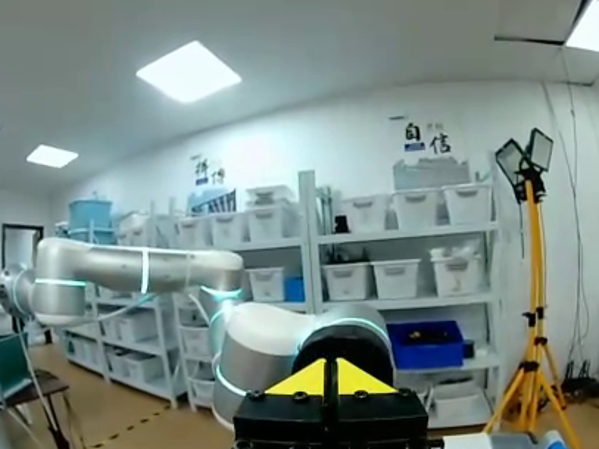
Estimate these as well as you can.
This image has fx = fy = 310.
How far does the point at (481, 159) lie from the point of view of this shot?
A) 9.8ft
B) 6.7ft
B

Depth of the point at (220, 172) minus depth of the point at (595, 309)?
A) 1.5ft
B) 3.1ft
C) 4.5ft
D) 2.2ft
C

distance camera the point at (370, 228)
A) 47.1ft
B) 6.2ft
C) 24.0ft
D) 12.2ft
B

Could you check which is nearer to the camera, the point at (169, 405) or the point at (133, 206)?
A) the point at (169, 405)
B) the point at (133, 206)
A

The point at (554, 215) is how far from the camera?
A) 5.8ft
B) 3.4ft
A

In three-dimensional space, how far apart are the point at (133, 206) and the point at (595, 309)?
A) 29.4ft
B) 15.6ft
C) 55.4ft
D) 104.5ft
B

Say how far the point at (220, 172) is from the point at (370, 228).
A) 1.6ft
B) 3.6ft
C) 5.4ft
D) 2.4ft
C

